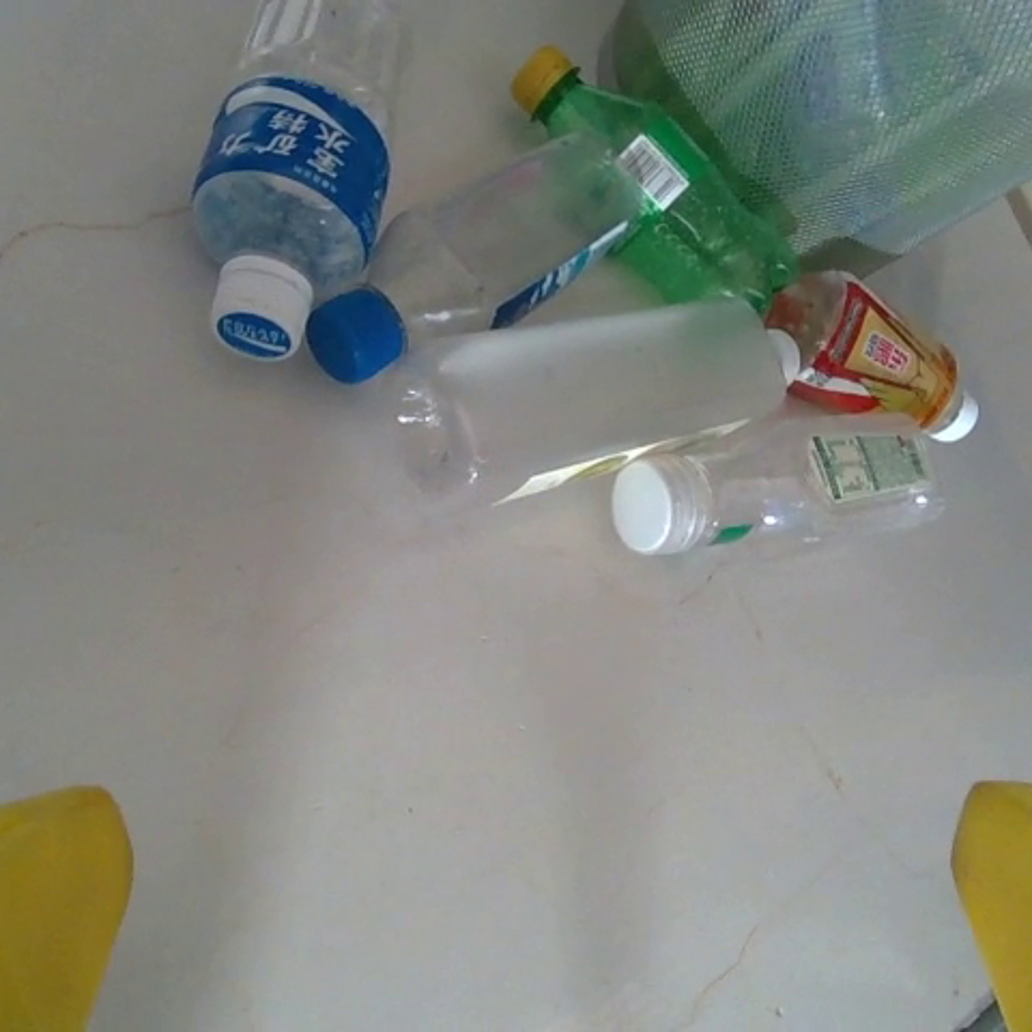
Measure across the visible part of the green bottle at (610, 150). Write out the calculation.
Real span: about 15.5 cm
Opposite edges: (529, 62), (758, 310)
Span in pixels = sqrt((758 - 529)^2 + (310 - 62)^2) = 338 px
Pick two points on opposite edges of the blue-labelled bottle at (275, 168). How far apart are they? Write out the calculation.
Real span: about 6.1 cm
Opposite edges: (204, 152), (385, 193)
Span in pixels = sqrt((385 - 204)^2 + (193 - 152)^2) = 186 px
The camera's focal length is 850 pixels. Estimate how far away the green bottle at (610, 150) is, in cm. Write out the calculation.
Depth = focal length * real span / span in pixels = 850 * 15.5 / 338 = 39.0 cm
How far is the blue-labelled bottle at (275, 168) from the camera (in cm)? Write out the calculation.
Depth = focal length * real span / span in pixels = 850 * 6.1 / 186 = 27.9 cm
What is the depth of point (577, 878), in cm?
30.6
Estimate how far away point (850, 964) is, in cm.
35.2
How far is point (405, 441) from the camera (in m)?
0.31
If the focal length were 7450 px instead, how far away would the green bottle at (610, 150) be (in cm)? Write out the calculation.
Depth = focal length * real span / span in pixels = 7450 * 15.5 / 338 = 341.6 cm
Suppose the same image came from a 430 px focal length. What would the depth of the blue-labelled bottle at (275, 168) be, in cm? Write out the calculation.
Depth = focal length * real span / span in pixels = 430 * 6.1 / 186 = 14.1 cm
